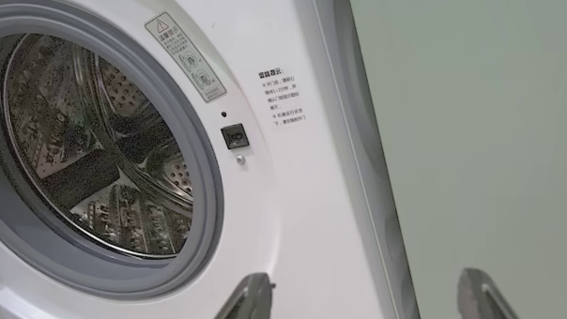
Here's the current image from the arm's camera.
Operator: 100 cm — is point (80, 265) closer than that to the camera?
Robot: yes
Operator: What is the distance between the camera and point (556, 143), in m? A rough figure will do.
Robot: 0.36 m
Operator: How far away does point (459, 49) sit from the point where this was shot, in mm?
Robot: 358 mm
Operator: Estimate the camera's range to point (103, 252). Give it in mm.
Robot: 639 mm
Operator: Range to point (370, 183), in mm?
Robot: 437 mm
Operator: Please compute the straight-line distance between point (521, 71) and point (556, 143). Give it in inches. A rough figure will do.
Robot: 3 in
